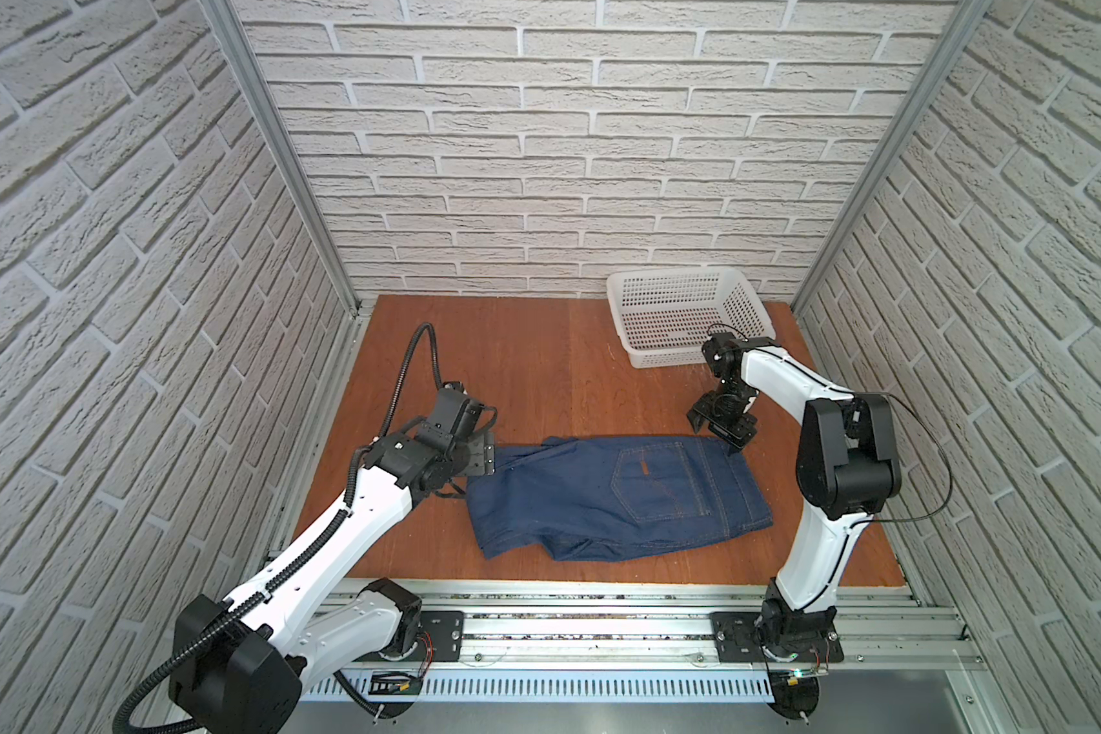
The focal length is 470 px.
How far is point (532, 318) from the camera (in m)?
1.225
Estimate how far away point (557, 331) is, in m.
1.182
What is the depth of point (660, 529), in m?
0.842
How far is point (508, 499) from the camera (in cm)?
82.0
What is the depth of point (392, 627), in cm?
63.1
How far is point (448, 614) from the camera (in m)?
0.770
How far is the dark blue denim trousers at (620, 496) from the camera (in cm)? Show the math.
Real size: about 21.5 cm
Edge pixels: (619, 437), (622, 556)
Apparent size = sqrt((622 - 619)^2 + (556 - 437)^2) = 119 px
Distance from the camera = focal length * real size / apparent size = 470 * 21.5 / 119 = 84.9 cm
